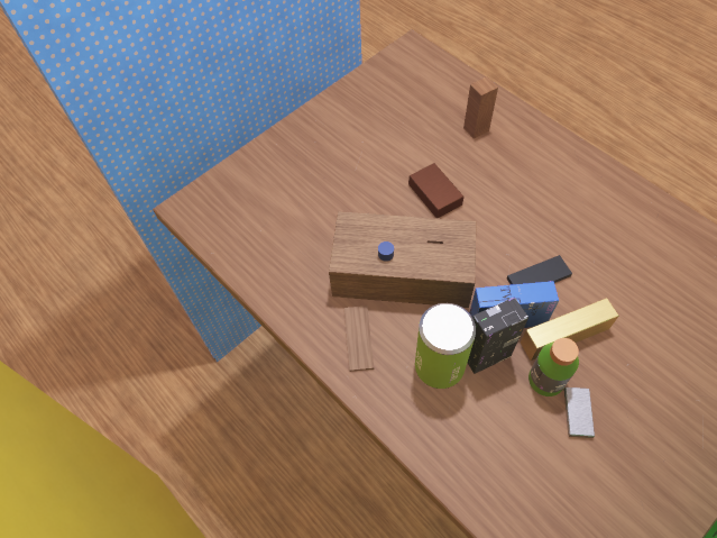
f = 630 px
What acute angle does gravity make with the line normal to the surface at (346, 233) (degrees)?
0
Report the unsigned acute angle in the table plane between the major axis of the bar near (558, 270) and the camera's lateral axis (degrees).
22
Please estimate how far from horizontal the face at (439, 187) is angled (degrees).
0
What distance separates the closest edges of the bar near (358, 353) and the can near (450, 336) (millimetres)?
54
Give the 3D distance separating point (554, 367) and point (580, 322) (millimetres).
99
